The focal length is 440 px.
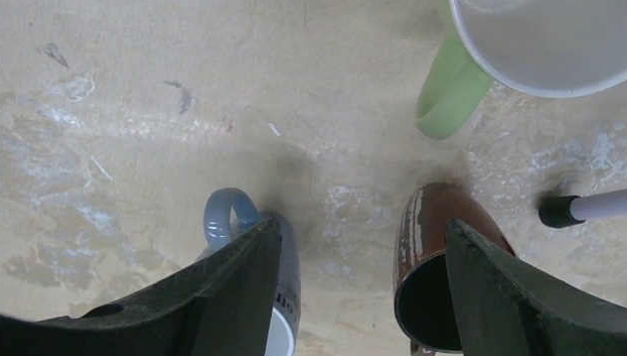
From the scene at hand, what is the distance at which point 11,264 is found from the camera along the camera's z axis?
33.4 cm

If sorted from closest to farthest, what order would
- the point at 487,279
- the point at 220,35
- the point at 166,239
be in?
1. the point at 487,279
2. the point at 220,35
3. the point at 166,239

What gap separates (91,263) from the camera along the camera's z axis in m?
0.327

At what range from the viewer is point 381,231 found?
0.953ft

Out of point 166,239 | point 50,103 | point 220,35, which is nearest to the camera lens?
point 220,35

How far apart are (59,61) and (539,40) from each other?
0.828 ft

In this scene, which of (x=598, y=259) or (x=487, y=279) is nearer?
(x=487, y=279)

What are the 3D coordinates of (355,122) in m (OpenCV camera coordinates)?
(0.025, -0.033, 0.258)

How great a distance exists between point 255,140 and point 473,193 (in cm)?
14.1

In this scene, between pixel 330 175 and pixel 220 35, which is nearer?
pixel 220 35

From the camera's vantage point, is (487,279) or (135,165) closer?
(487,279)

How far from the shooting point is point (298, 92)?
0.253 meters

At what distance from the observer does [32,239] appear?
322 mm

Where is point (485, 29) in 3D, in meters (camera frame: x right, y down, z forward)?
(0.086, -0.074, 0.209)

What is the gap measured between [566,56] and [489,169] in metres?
0.115

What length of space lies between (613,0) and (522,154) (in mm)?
116

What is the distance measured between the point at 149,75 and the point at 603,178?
0.923 feet

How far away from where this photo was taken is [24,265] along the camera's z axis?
33.4 centimetres

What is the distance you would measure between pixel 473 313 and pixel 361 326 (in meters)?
0.236

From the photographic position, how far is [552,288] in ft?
0.270

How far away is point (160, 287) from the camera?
92 mm

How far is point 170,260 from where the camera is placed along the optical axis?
31.9 centimetres

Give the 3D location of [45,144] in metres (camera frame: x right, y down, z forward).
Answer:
(-0.162, -0.020, 0.286)
